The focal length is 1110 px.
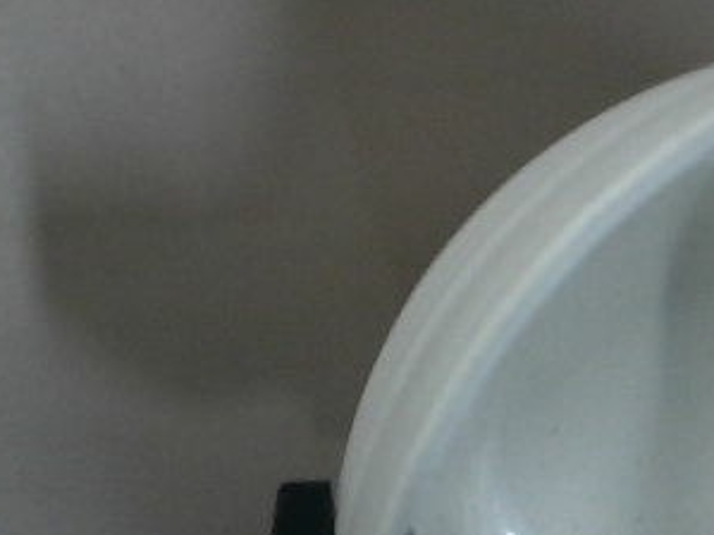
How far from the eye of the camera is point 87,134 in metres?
0.175

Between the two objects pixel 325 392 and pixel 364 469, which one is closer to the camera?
pixel 364 469

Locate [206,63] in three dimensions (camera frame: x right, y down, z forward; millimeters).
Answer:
(-24, -33, 174)

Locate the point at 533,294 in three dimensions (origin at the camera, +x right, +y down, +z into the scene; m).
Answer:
(0.020, 0.003, 0.129)

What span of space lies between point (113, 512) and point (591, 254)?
0.093 metres

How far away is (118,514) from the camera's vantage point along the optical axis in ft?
0.645

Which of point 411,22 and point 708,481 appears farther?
point 708,481

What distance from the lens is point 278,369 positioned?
7.59 inches

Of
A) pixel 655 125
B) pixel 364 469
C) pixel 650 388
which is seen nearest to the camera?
pixel 364 469

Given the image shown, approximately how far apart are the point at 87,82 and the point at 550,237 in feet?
0.264

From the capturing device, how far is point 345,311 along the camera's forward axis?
0.191 m

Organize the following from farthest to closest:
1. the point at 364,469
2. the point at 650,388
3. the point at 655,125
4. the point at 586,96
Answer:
the point at 650,388 > the point at 586,96 > the point at 655,125 > the point at 364,469

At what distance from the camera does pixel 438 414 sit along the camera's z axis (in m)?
0.132

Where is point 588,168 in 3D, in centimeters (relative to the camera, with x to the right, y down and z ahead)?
(3.0, -1.3, 15.0)

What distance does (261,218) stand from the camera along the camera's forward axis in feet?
0.604

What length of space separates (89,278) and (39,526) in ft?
0.153

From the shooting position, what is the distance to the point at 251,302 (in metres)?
0.188

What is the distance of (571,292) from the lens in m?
0.192

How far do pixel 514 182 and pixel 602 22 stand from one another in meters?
0.033

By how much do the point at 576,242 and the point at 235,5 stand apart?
7.1cm

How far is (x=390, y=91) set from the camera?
18.1 cm

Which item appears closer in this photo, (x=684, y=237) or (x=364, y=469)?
(x=364, y=469)
